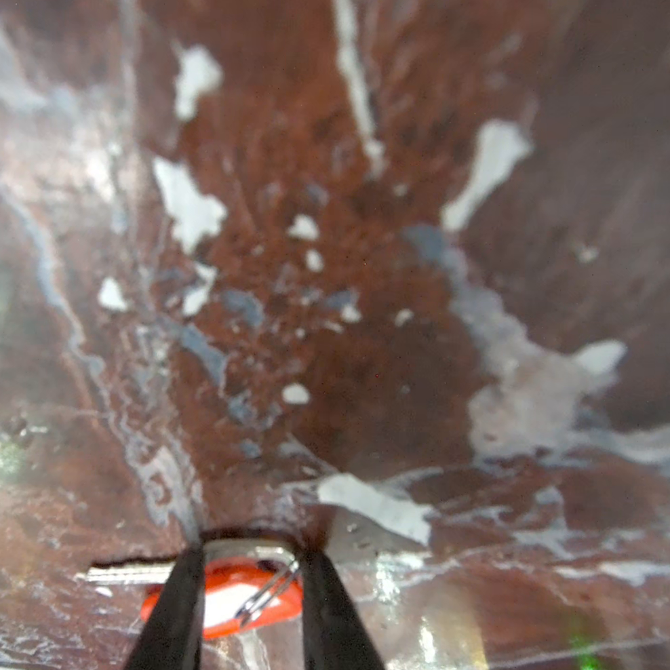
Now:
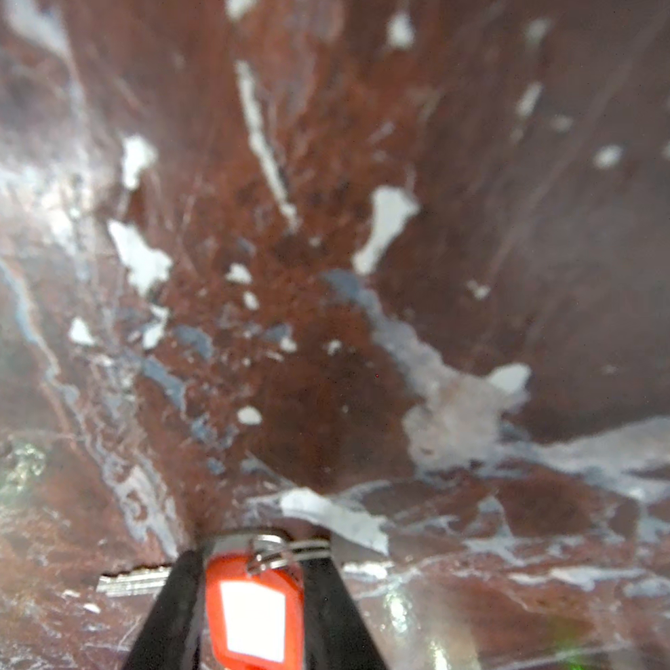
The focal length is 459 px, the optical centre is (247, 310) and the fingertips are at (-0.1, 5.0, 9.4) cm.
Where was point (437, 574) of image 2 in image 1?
[477, 565]
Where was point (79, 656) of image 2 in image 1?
[87, 638]
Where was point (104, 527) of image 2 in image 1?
[123, 511]
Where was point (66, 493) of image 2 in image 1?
[83, 474]
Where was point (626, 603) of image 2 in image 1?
out of view
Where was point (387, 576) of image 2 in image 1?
[423, 566]
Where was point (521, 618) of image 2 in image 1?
[558, 611]
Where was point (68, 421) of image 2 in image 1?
[91, 396]
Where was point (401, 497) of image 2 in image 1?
[451, 485]
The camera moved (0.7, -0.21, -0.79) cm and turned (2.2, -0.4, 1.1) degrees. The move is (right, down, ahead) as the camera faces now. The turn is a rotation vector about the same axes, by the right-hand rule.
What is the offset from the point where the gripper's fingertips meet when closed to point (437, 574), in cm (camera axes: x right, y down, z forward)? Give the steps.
Match in image 1: (477, 565)
Lens distortion: small
With the camera's turn undone = (477, 565) rotated by (-2.2, 0.4, -1.1) degrees = (491, 585)
Parallax in x = 491 - 437 = 54 px
Pixels from centre = 491 - 247 = 244 px
Depth = (focal length * move right - pixels from centre * move ahead) / parallax = (459 * 0.7 - 244 * (-0.79)) / 54 = (321.3 - (-192.76)) / 54 = 514.06 / 54 = 9.5 cm
Right of the camera ~ 4.0 cm
Down from the camera ~ 5.1 cm
Offset = (right, down, depth) - fingertips = (4.0, 5.1, 9.5) - (-0.1, 5.0, 9.4) = (4.1, 0.1, 0.1) cm
Is that point where the fingertips would close? maybe
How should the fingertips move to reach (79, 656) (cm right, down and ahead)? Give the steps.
Match in image 1: (87, 638)
Lens distortion: small
With the camera's turn undone = (87, 638) rotated by (-2.2, 0.4, -1.1) degrees = (93, 668)
Parallax in x = 93 - 79 = 14 px
Pixels from centre = 93 - 247 = -154 px
Depth = (focal length * move right - pixels from centre * move ahead) / parallax = (459 * 0.7 - (-154) * (-0.79)) / 14 = (321.3 - 121.66) / 14 = 199.64 / 14 = 14.3 cm
Right of the camera ~ -5.2 cm
Down from the camera ~ 10.2 cm
Offset = (right, down, depth) - fingertips = (-5.2, 10.2, 14.3) - (-0.1, 5.0, 9.4) = (-5.1, 5.2, 4.9) cm
Is that point where the fingertips would close? no
